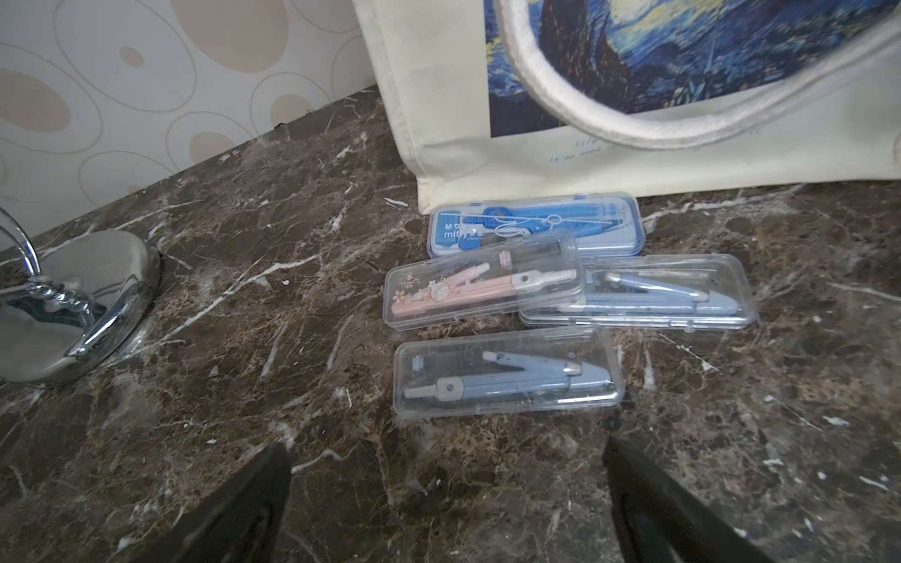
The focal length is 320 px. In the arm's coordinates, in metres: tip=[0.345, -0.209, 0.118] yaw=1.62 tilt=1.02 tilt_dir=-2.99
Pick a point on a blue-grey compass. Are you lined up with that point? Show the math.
Blue-grey compass: at (507, 376)
Where the gripper would land if it went straight down: (477, 470)
Error right in the image ≈ 0.022 m
Error up in the image ≈ 0.048 m
Image right, in the arm's axes = (cos(yaw), sin(yaw)) = (cos(1.62), sin(1.62)) = (-0.049, 0.999)
Image up, in the arm's axes = (-sin(yaw), cos(yaw)) = (-0.999, -0.049)
Move = error right * image right + error up * image up = 0.022 * (-0.049, 0.999) + 0.048 * (-0.999, -0.049) = (-0.049, 0.020) m
Target = tip + move = (0.345, -0.209) + (-0.049, 0.020) = (0.296, -0.189) m
Distance to move = sqrt((-0.049)^2 + 0.020^2) = 0.053 m
Lined up (within 0.02 m)? 0.053 >= 0.02, so no
